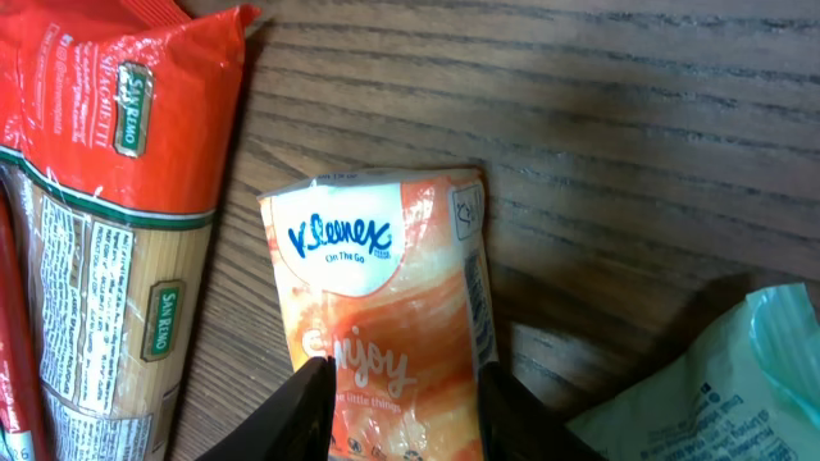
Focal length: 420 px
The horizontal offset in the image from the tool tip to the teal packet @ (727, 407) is 0.06 m to the right.
